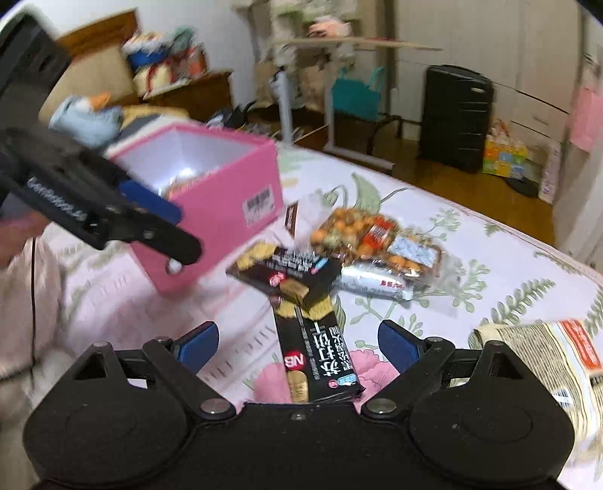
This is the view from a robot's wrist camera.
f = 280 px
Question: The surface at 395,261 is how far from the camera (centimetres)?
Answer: 27cm

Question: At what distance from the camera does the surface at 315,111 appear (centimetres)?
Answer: 153cm

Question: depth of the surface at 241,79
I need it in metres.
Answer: 1.65m

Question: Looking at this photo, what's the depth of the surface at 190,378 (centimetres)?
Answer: 7cm

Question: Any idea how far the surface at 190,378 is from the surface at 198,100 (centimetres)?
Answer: 147cm

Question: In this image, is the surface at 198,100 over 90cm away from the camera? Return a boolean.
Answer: True

